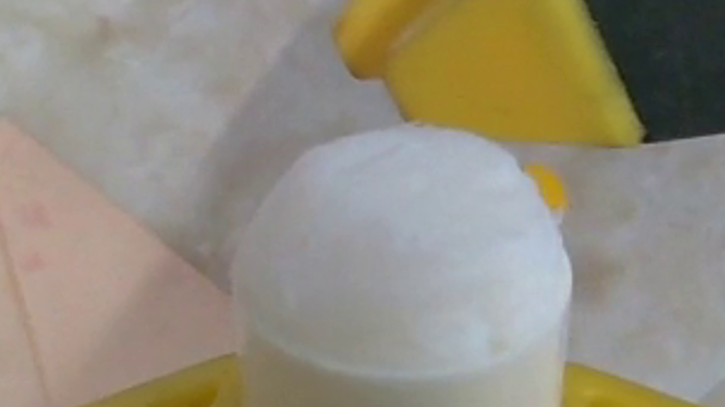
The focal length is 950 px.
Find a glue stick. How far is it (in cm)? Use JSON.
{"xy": [400, 264], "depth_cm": 5.7}
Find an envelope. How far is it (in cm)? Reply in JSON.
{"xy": [13, 300], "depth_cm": 27.0}
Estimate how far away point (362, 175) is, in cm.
6.3
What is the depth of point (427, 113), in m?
0.152
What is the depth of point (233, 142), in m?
0.333
